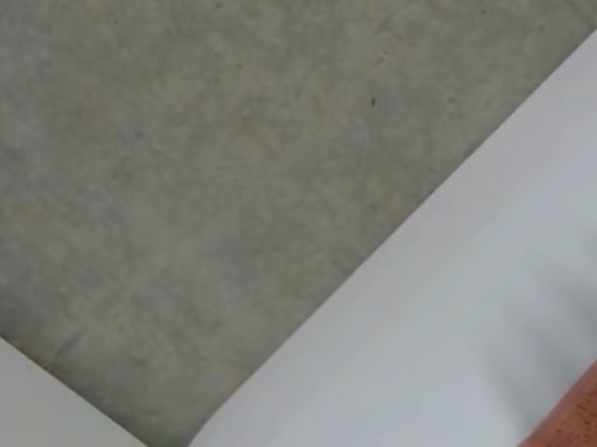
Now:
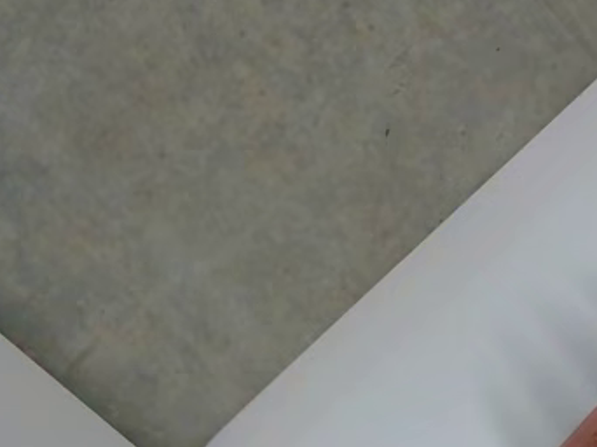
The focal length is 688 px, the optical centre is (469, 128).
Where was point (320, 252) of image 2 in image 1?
[309, 228]
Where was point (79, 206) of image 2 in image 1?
[57, 191]
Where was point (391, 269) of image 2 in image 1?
[383, 243]
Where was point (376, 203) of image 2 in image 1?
[364, 176]
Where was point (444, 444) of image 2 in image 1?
[437, 415]
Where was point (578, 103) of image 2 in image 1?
[568, 65]
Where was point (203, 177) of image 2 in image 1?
[184, 155]
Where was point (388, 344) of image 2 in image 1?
[380, 318]
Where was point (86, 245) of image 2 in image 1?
[66, 230]
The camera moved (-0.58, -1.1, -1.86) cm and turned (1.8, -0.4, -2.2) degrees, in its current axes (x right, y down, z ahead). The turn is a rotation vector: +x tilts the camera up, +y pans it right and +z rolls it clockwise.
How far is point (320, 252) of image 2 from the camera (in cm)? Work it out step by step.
In image 1: (309, 228)
Lens distortion: small
Without the rotation = (309, 228) rotated by (-1.8, 0.4, 2.2) degrees = (309, 244)
Shift in x = 309 - 320 = -11 px
Pixels from centre = 309 - 469 = -160 px
Depth = (focal length * move right - pixels from centre * move ahead) / shift = (688 * (-0.58) - (-160) * (-1.86)) / (-11) = (-399.04 - 297.6) / (-11) = -696.64 / (-11) = 63.3 cm
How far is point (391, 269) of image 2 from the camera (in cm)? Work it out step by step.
In image 1: (383, 243)
Lens distortion: small
Without the rotation = (383, 243) rotated by (-1.8, 0.4, 2.2) degrees = (383, 262)
Shift in x = 383 - 391 = -8 px, too small to triangulate
Depth: about 65.2 cm
